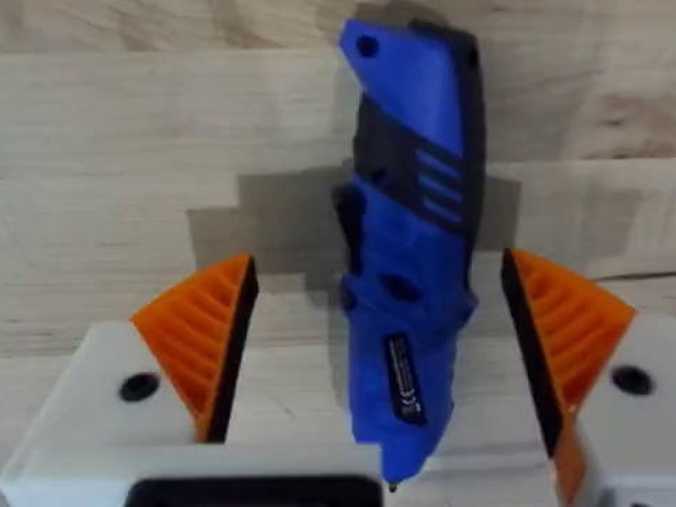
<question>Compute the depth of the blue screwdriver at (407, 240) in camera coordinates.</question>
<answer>Roughly 18.2 centimetres.</answer>
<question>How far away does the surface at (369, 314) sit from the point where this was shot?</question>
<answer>Roughly 19.8 centimetres.</answer>
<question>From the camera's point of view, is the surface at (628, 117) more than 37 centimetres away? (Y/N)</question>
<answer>N.</answer>
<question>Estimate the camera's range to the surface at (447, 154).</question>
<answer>Roughly 16.9 centimetres.</answer>
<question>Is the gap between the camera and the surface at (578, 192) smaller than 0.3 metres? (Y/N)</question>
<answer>Y.</answer>
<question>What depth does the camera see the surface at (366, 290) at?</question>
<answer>Roughly 19.5 centimetres.</answer>
